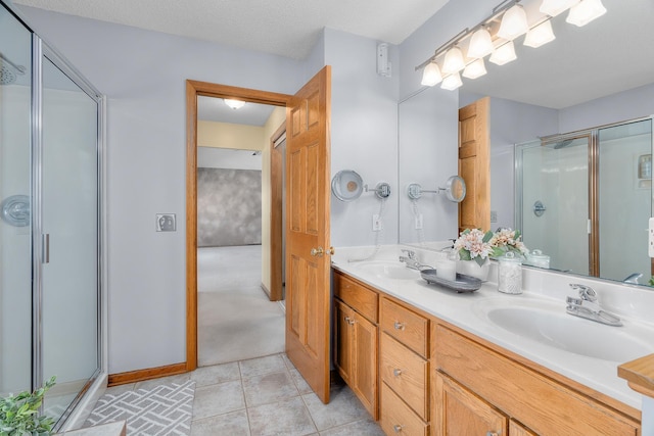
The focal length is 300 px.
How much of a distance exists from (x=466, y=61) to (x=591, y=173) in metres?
0.95

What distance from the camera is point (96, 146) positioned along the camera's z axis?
6.60 ft

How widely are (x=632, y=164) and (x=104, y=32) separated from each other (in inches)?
118

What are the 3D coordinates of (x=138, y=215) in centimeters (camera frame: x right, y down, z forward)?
(-136, -1, 215)

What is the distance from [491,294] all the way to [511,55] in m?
1.17

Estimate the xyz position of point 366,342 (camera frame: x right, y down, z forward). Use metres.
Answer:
(0.22, 0.69, 1.63)

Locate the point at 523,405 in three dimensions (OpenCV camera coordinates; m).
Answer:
(0.53, 0.51, 0.81)

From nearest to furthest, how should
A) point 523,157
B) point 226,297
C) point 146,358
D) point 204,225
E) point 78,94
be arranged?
point 523,157 → point 78,94 → point 146,358 → point 226,297 → point 204,225

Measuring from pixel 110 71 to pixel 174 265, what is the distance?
1.44 metres

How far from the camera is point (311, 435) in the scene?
5.22ft

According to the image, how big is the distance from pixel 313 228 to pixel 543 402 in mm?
1409

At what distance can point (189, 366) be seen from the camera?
2244mm

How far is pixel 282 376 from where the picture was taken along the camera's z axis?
85.8 inches

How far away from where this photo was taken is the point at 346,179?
2.15 meters

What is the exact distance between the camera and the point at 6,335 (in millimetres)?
1399

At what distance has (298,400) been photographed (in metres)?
1.89

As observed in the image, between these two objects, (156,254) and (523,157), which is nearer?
(523,157)

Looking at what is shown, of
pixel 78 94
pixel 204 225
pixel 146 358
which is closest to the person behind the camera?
pixel 78 94

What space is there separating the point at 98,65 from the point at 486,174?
8.60ft

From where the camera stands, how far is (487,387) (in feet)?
3.00

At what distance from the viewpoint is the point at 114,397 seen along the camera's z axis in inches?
76.0

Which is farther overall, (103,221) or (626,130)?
(103,221)

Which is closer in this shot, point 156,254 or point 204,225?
point 156,254
